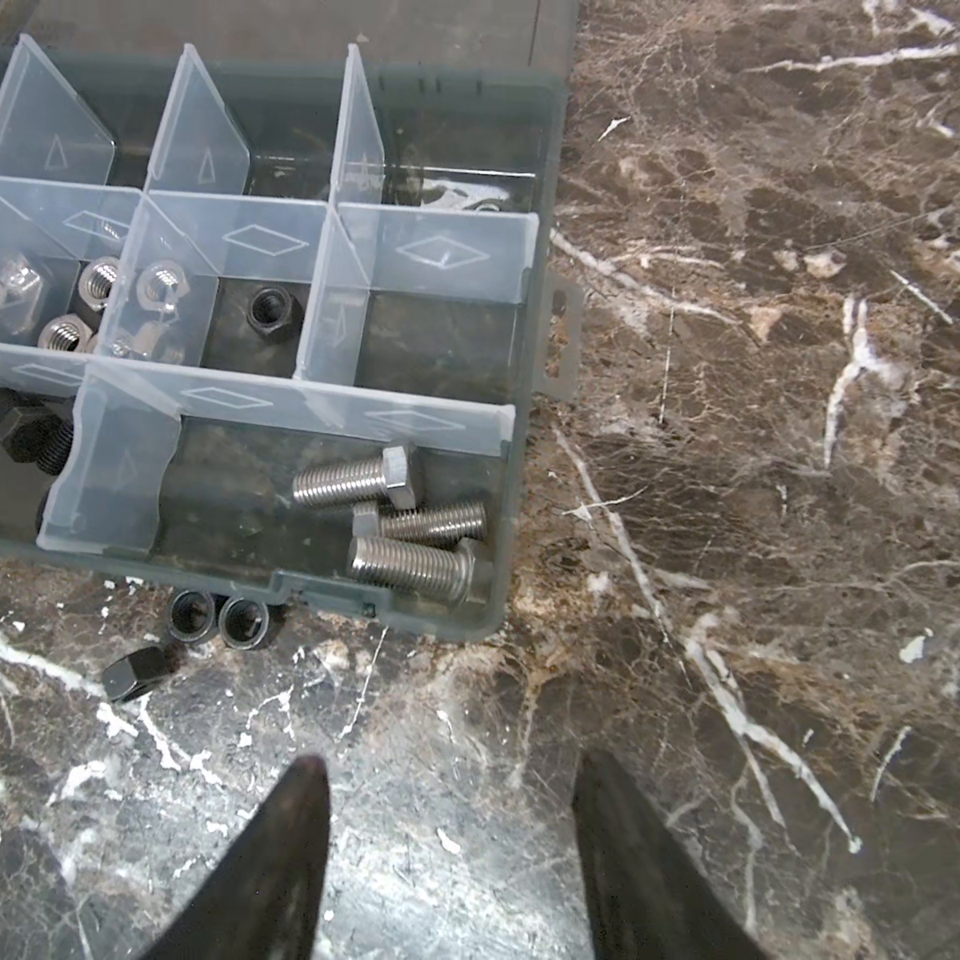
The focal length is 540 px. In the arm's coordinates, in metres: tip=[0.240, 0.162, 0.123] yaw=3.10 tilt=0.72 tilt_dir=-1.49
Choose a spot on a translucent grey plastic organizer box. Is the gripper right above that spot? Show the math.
Translucent grey plastic organizer box: pixel (313, 218)
Going straight down, the gripper lands at: (482, 694)
Offset right in the picture ≈ -0.056 m
Offset up in the picture ≈ 0.159 m
Picture right, in the arm's axes = (cos(yaw), sin(yaw)) = (cos(3.10), sin(3.10)) = (-0.999, 0.042)
Picture up, in the arm's axes = (-sin(yaw), cos(yaw)) = (-0.042, -0.999)
Move = offset right × picture right + offset up × picture up = -0.056 × (-0.999, 0.042) + 0.159 × (-0.042, -0.999) = (0.049, -0.161) m
Goal = tip + move = (0.240, 0.162) + (0.049, -0.161) = (0.289, 0.001) m
Distance to move = √(0.049² + (-0.161)²) = 0.168 m
Lined up (within 0.02 m)? 0.168 ≥ 0.02, so no
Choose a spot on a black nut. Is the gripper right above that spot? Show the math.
Black nut: pixel (137, 671)
Going straight down, the gripper lands at: (482, 694)
Offset right in the picture ≈ -0.129 m
Offset up in the picture ≈ 0.010 m
Picture right, in the arm's axes = (cos(yaw), sin(yaw)) = (cos(3.10), sin(3.10)) = (-0.999, 0.042)
Picture up, in the arm's axes = (-sin(yaw), cos(yaw)) = (-0.042, -0.999)
Move = offset right × picture right + offset up × picture up = -0.129 × (-0.999, 0.042) + 0.010 × (-0.042, -0.999) = (0.128, -0.015) m
Goal = tip + move = (0.240, 0.162) + (0.128, -0.015) = (0.368, 0.147) m
Distance to move = √(0.128² + (-0.015)²) = 0.129 m
Lined up (within 0.02 m)? 0.129 ≥ 0.02, so no
